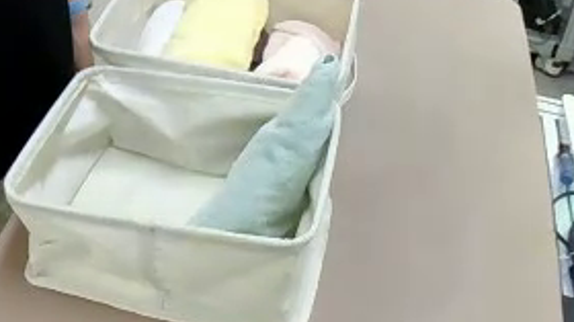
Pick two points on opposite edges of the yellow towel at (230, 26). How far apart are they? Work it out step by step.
Real span ~ 9.4 cm
Opposite edges: (184, 9), (259, 37)
Apparent span = sqrt((259 - 184)**2 + (37 - 9)**2) = 80 px
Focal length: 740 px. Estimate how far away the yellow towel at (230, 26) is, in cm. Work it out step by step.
Distance = focal length * real span / apparent span = 740 * 9.4 / 80 = 87.0 cm
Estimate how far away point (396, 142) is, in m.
0.898
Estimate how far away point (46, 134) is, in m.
0.718
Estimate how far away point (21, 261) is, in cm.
73.7
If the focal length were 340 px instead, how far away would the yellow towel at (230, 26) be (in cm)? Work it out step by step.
Distance = focal length * real span / apparent span = 340 * 9.4 / 80 = 40.0 cm
